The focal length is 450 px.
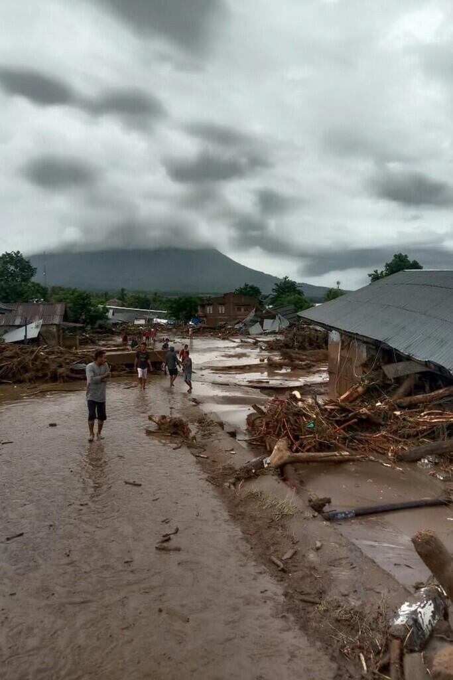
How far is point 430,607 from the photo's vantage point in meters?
3.87

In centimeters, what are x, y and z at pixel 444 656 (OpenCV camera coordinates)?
(151, 220, 316)

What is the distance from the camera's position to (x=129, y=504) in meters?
6.48

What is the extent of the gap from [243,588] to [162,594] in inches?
31.4

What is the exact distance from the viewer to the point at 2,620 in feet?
13.0

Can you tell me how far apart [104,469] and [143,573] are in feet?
11.0

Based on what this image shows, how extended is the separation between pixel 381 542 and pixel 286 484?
2007mm

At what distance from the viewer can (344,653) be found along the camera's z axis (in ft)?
11.8

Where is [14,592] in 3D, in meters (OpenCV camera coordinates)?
(-2.04, 2.43, 4.38)

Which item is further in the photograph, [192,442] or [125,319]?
[125,319]

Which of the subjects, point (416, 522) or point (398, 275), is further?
point (398, 275)

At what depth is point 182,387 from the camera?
17.9 metres

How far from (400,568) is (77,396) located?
13211mm

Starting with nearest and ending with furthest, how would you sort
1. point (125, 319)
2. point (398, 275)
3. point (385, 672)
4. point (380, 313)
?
point (385, 672) < point (380, 313) < point (398, 275) < point (125, 319)

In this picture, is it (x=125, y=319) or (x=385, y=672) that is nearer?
(x=385, y=672)

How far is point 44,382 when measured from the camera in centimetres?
1914

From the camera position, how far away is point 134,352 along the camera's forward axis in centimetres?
2188

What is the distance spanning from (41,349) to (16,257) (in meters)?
51.2

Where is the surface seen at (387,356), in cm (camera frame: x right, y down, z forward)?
(422, 43, 1193)

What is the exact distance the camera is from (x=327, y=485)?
773 centimetres

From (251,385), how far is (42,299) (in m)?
48.0

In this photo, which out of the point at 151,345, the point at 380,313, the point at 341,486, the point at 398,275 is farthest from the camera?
the point at 151,345

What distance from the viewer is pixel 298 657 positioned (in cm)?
357
